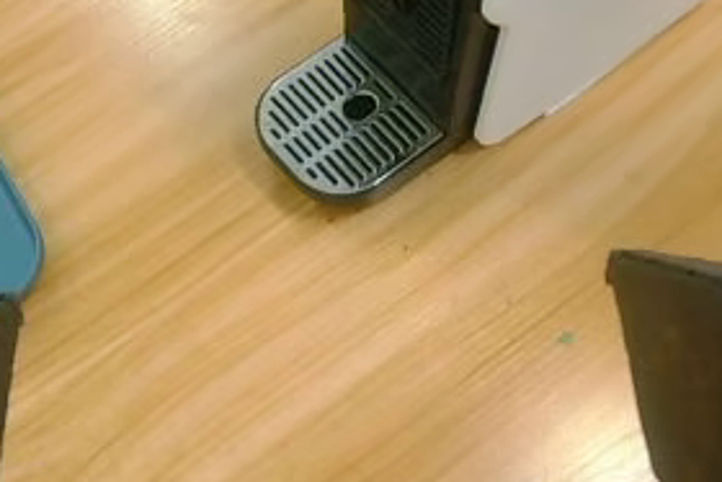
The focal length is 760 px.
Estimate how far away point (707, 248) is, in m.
0.392
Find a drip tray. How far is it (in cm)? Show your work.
Location: (349, 135)
Edges: (295, 179), (391, 82)
Span in the image = sqrt((391 - 295)^2 + (179 - 82)^2) = 136 px
Real span ≈ 7.4 cm
Depth = focal length * real span / span in the image = 760 * 7.4 / 136 = 41.4 cm
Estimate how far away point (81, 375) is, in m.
0.384
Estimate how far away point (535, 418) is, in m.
0.367
